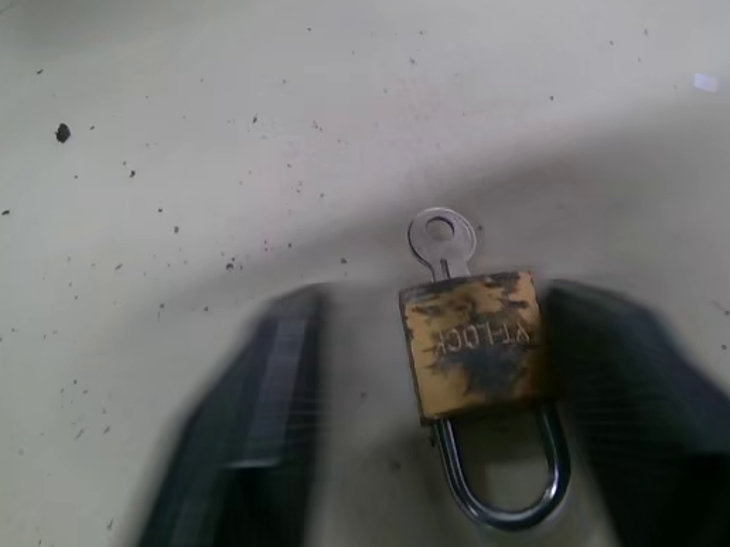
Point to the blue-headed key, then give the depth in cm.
I don't see the blue-headed key anywhere in the frame.

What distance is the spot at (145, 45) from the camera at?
The camera is separated from the spot at (145, 45) by 13.0cm.

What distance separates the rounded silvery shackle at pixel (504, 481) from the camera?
The rounded silvery shackle at pixel (504, 481) lies at roughly 8.8cm from the camera.

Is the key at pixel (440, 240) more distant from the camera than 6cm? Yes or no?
yes

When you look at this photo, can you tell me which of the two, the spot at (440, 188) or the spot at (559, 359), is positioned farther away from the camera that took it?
Of the spot at (440, 188) and the spot at (559, 359), the camera is farther from the spot at (440, 188).

